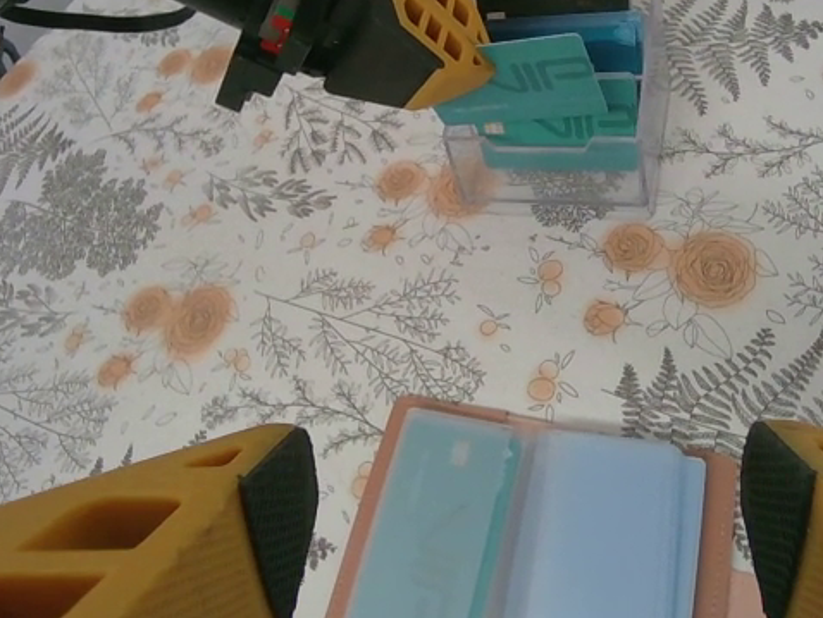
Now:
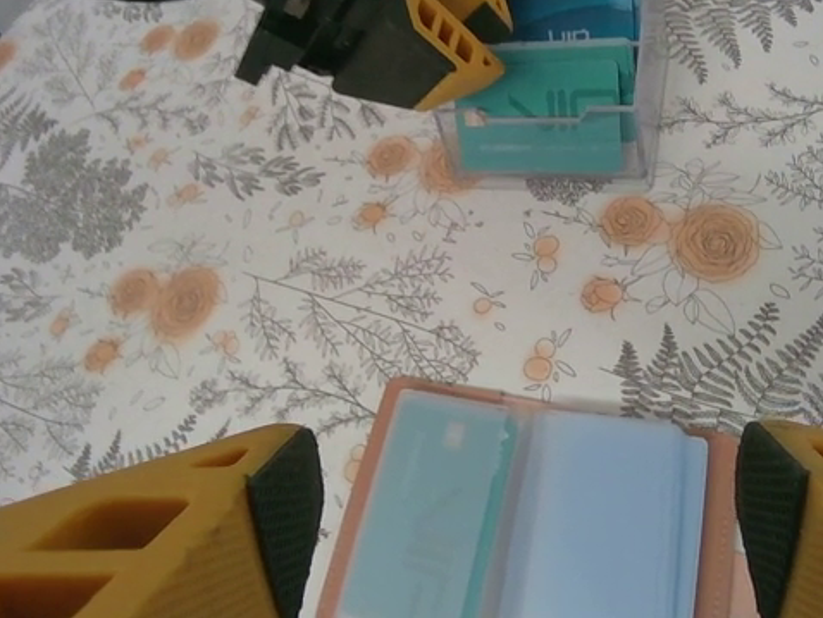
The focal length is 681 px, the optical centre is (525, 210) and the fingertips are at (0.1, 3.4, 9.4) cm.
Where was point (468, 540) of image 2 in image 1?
[472, 556]
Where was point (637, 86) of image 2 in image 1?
[640, 118]
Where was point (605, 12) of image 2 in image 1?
[610, 47]
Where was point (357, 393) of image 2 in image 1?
[365, 411]
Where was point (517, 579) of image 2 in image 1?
[519, 595]
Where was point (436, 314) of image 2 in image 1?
[443, 335]
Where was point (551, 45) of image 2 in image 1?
[558, 77]
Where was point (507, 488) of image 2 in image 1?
[510, 506]
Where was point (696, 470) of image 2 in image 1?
[694, 489]
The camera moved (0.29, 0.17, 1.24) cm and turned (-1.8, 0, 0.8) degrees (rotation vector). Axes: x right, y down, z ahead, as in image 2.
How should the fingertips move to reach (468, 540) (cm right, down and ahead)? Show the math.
Same point in image 1: (472, 556)
Lens distortion: small
With the camera's turn undone = (472, 556) rotated by (1.8, 0, -0.8) degrees = (477, 530)
Shift in y = 530 − 540 = -10 px
Pixels from centre = 530 − 210 = 320 px
Depth = (focal length × move down − pixels from centre × move ahead) ÷ shift = (681 × 0.17 − 320 × 1.24) ÷ (-10) = (115.77 − 396.8) ÷ (-10) = -281.03 ÷ (-10) = 28.1 cm
Right of the camera = (x − centre x) × depth ÷ focal length = (468 − 525) × 28.1 ÷ 681 = -2.4 cm
Down from the camera = (y − centre y) × depth ÷ focal length = (540 − 210) × 28.1 ÷ 681 = 13.6 cm
Offset = (right, down, depth) − fingertips = (-2.4, 13.6, 28.1) − (0.1, 3.4, 9.4) = (-2.5, 10.2, 18.7) cm
Between the fingers? no
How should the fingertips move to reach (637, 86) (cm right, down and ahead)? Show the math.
Same point in image 1: (640, 118)
Lens distortion: small
With the camera's turn undone = (640, 118) rotated by (1.8, 0, -0.8) degrees = (639, 95)
Shift in y = 95 − 86 = 9 px, too small to triangulate
Depth by eye ≈ 32.1 cm
Right of the camera = (x − centre x) × depth ÷ focal length = (637 − 525) × 32.1 ÷ 681 = 5.3 cm
Down from the camera = (y − centre y) × depth ÷ focal length = (86 − 210) × 32.1 ÷ 681 = -5.8 cm
Offset = (right, down, depth) − fingertips = (5.3, -5.8, 32.1) − (0.1, 3.4, 9.4) = (5.2, -9.2, 22.7) cm
Between the fingers? no
